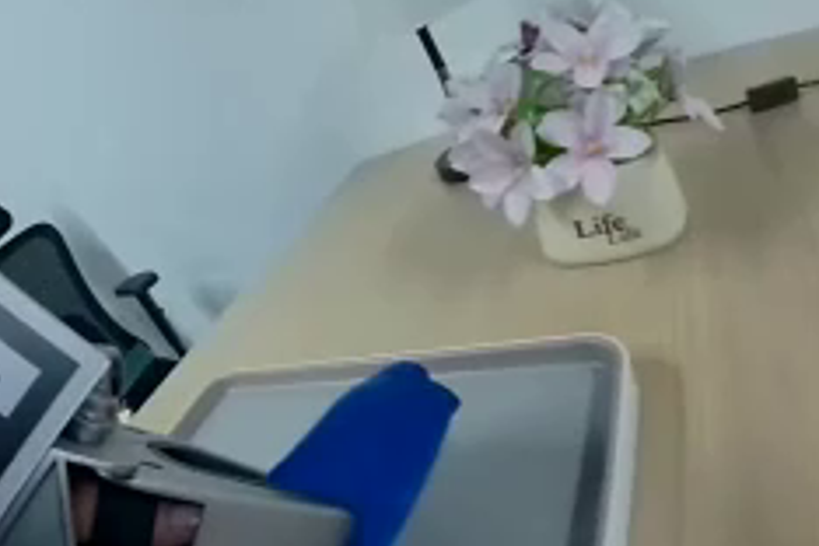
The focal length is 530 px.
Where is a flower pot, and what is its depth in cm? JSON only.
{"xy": [645, 211], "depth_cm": 37.2}
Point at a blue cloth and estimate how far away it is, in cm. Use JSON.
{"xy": [365, 460], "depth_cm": 23.1}
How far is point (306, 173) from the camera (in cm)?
113.5
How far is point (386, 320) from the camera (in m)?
0.509
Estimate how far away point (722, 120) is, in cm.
49.9
